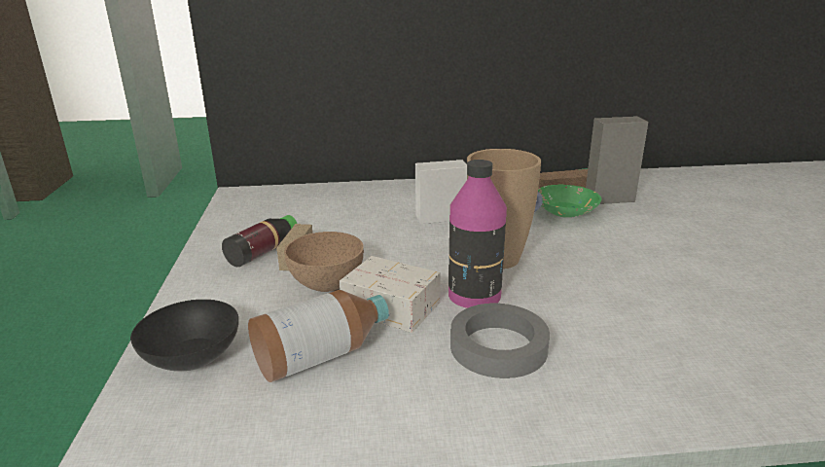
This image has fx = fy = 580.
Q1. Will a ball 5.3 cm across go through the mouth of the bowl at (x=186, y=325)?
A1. Yes

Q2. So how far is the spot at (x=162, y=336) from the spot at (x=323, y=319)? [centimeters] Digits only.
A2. 20.1

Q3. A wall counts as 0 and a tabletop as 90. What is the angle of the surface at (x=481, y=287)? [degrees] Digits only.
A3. 0

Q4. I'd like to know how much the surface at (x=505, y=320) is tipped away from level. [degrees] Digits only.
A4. 90

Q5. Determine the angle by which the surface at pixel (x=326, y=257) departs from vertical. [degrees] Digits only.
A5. 35

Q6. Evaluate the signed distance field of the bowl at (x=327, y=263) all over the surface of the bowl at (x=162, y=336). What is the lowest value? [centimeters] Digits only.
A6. 9.7

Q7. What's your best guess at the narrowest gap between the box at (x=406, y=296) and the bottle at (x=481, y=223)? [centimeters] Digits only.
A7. 1.6

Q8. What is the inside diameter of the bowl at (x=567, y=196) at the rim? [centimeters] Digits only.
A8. 10.4

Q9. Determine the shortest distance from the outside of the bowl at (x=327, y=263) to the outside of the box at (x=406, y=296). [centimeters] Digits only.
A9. 0.6

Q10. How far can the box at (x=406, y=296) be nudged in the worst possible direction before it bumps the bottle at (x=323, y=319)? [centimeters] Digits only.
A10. 0.6

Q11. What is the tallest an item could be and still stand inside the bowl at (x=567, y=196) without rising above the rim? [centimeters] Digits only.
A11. 2.4

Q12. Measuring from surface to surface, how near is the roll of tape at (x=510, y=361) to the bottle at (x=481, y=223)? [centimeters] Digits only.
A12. 2.6

